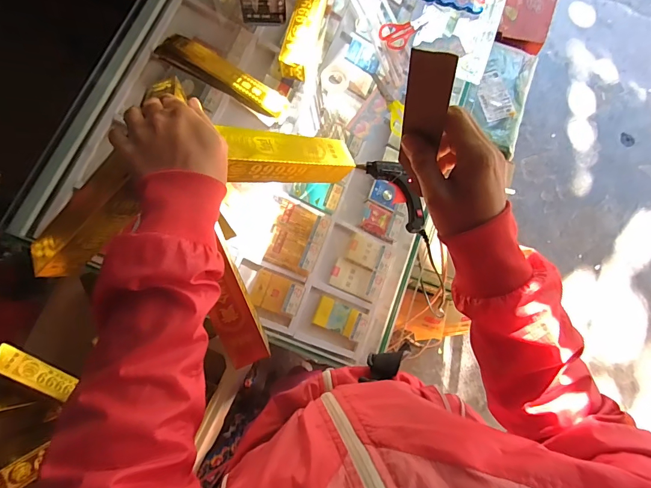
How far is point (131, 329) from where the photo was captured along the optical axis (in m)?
0.27

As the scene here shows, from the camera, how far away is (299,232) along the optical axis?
0.70 m

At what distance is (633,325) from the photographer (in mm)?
1283

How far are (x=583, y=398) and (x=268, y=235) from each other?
1.717 ft

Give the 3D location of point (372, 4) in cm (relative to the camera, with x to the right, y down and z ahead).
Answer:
(8.2, -42.2, 65.8)

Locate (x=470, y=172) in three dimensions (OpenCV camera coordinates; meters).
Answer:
(0.109, -0.054, 0.281)

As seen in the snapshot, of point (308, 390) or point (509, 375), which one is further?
point (308, 390)

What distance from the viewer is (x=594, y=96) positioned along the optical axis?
1.46 meters

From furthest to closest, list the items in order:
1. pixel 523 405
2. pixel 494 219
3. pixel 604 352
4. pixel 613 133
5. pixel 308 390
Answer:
pixel 613 133
pixel 604 352
pixel 308 390
pixel 523 405
pixel 494 219

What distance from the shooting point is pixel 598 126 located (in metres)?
1.43

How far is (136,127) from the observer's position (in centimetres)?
33.2

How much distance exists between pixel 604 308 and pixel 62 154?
5.219 ft

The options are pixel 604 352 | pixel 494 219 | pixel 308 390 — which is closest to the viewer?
pixel 494 219

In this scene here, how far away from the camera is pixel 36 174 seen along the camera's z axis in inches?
23.22

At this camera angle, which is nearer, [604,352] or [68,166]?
[68,166]

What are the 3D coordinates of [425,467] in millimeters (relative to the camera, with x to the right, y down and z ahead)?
(59, 133, 221)

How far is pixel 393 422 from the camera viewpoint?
26.2 cm

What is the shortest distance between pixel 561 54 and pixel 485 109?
1036 millimetres

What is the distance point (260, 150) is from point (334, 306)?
1.283ft

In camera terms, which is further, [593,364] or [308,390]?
[593,364]

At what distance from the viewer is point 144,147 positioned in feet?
1.06

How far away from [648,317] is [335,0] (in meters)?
1.44

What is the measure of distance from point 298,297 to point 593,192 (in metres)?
1.29
